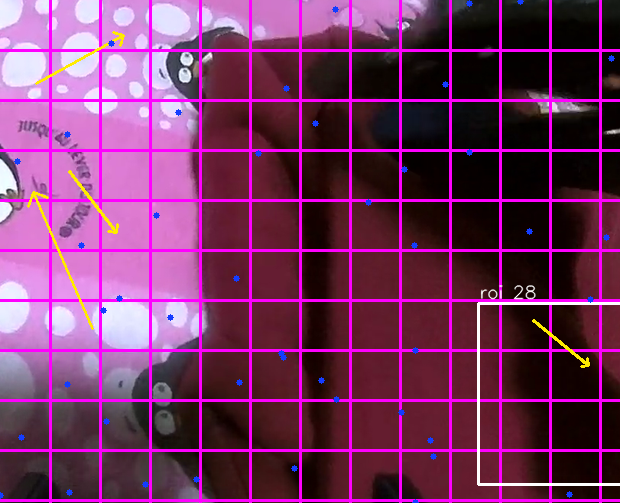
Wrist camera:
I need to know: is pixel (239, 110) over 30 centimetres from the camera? nope
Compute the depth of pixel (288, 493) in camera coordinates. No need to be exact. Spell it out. eleven centimetres
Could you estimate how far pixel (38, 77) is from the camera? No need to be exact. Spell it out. sixteen centimetres
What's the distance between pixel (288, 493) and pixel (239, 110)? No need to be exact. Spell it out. twelve centimetres
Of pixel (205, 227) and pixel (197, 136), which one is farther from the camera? pixel (197, 136)
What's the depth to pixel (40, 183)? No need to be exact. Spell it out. fourteen centimetres
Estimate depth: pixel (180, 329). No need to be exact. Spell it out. thirteen centimetres
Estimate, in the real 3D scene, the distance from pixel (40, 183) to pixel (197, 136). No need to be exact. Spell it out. six centimetres
